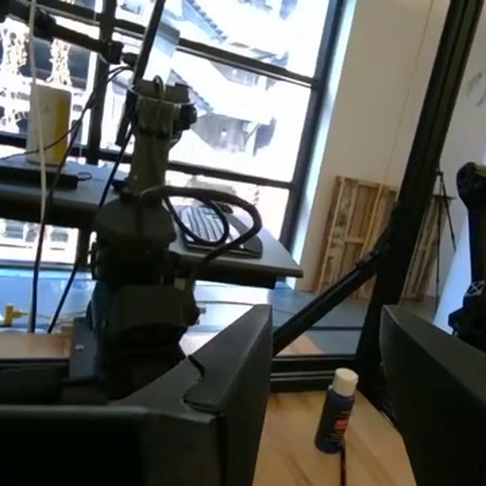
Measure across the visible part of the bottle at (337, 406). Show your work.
Real size ≈ 10.6 cm
Opposite edges: (325, 452), (347, 369)
Apparent size = √((347 − 325)² + (452 − 369)²) = 86 px
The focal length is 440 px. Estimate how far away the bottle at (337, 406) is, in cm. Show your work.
Depth = focal length × real size ÷ apparent size = 440 × 10.6 ÷ 86 = 54.2 cm
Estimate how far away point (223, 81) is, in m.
3.280
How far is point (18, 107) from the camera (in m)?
2.766
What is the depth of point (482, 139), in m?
3.197
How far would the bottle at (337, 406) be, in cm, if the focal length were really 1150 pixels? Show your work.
Depth = focal length × real size ÷ apparent size = 1150 × 10.6 ÷ 86 = 141.7 cm
